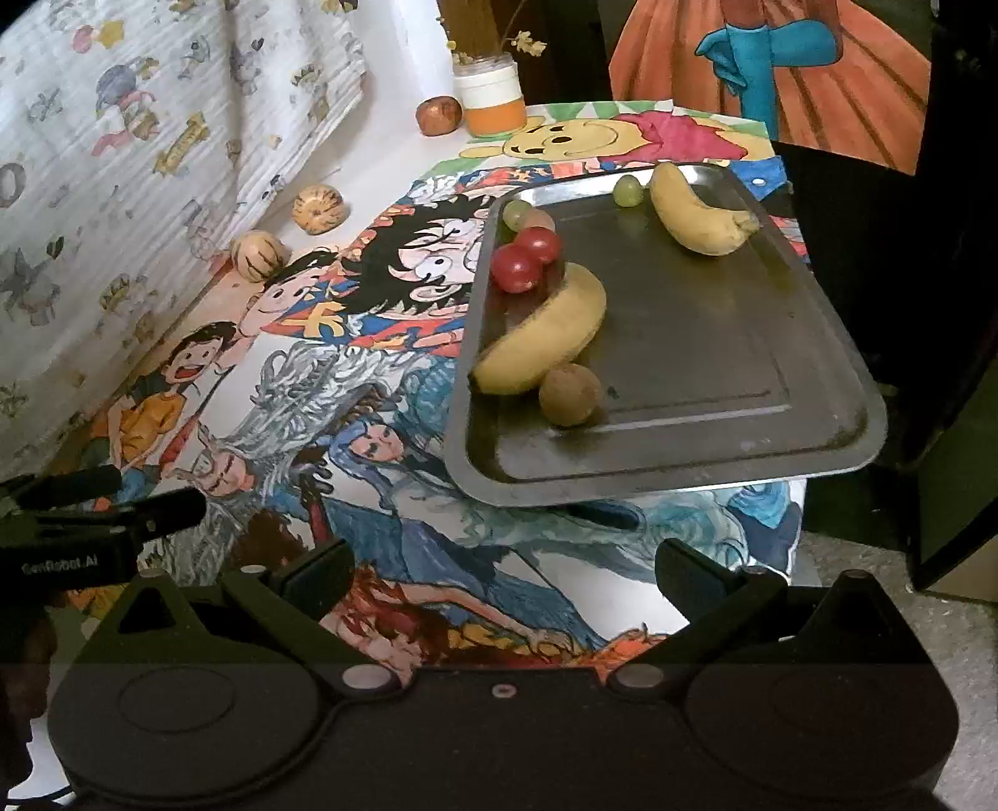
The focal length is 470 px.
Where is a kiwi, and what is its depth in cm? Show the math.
Location: (569, 395)
Endpoints: (540, 406), (601, 383)
Apparent size = √((601 - 540)² + (406 - 383)²) = 65 px
True size ≈ 2.9 cm
Distance = focal length × true size / apparent size = 470 × 2.9 / 65 = 21.0 cm
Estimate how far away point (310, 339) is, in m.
0.30
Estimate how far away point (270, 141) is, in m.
0.38
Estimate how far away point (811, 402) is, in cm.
18.5
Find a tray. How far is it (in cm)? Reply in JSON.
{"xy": [811, 350], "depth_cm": 20.0}
